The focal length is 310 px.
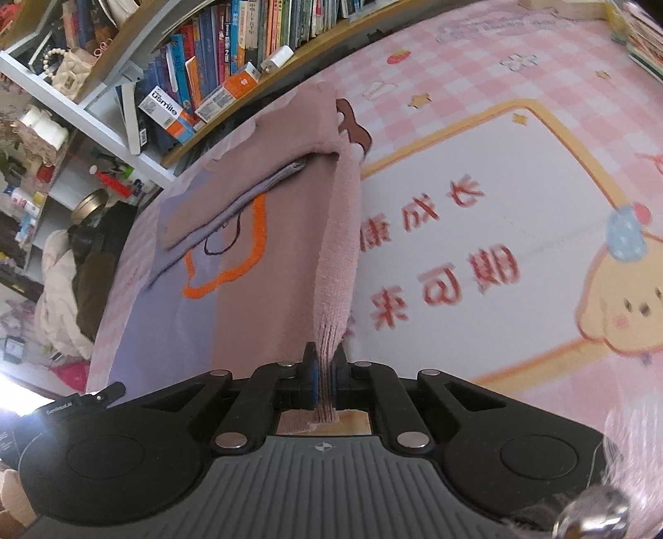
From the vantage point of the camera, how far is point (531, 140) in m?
0.174

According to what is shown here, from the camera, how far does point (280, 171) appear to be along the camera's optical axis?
29.3cm

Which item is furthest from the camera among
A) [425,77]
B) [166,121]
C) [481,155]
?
[166,121]

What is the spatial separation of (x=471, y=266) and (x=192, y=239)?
302mm

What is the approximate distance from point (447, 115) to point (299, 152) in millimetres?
144

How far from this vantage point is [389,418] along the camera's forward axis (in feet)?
0.209

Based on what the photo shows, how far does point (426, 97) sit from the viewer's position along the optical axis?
26.2 cm

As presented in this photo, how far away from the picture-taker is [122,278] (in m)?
0.578

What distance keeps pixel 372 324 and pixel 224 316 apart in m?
0.120

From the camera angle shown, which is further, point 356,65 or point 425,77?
point 356,65

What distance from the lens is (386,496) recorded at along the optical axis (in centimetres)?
4.1

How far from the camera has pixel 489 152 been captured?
19.3cm

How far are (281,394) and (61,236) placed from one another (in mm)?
1054

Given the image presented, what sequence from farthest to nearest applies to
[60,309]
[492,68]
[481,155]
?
1. [60,309]
2. [492,68]
3. [481,155]

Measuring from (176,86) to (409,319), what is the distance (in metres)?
0.652

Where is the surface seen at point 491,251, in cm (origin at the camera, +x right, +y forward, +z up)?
(10.2, 16.6, 1.5)

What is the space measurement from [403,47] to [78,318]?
0.858m

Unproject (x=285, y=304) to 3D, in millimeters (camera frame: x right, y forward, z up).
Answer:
(-23, 203, -18)

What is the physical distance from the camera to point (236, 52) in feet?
1.551

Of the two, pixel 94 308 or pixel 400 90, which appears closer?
pixel 400 90

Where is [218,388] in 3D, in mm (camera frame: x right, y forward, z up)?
(-28, 78, -31)

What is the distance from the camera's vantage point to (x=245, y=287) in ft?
0.800

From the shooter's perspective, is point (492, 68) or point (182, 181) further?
point (182, 181)
